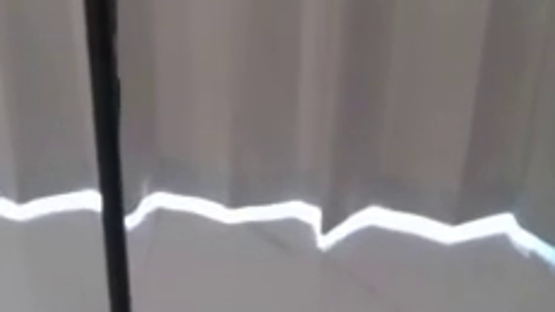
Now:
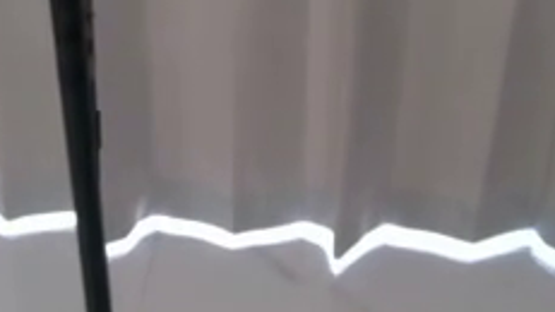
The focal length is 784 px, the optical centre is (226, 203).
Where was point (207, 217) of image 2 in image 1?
[206, 194]
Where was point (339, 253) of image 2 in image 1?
[326, 230]
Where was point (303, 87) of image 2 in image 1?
[294, 74]
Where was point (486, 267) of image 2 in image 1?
[465, 248]
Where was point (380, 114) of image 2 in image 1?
[363, 99]
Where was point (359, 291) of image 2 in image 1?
[346, 261]
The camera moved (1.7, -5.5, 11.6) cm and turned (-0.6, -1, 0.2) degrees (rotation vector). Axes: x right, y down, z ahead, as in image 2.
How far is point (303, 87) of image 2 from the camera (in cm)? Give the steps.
Same point in image 1: (294, 74)
Lens distortion: small
Corrected for the turn = (294, 74) rotated by (0.6, 1, -0.2) degrees = (307, 65)
Disparity in y = 65 − 87 = -22 px
Pixels from centre = 65 − 203 = -138 px
Depth = (focal length × move down − pixels from centre × move ahead) ÷ disparity = (784 × (-5.5) − (-138) × 11.6) ÷ (-22) = (-4312 − (-1600.8)) ÷ (-22) = -2711.2 ÷ (-22) = 123.2 cm
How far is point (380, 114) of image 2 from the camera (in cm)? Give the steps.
Same point in image 1: (363, 99)
Lens distortion: small
Corrected for the turn = (363, 99) rotated by (0.6, 1, -0.2) degrees = (377, 90)
Disparity in y = 90 − 114 = -24 px
Pixels from centre = 90 − 203 = -113 px
Depth = (focal length × move down − pixels from centre × move ahead) ÷ disparity = (784 × (-5.5) − (-113) × 11.6) ÷ (-24) = (-4312 − (-1310.8)) ÷ (-24) = -3001.2 ÷ (-24) = 125.0 cm
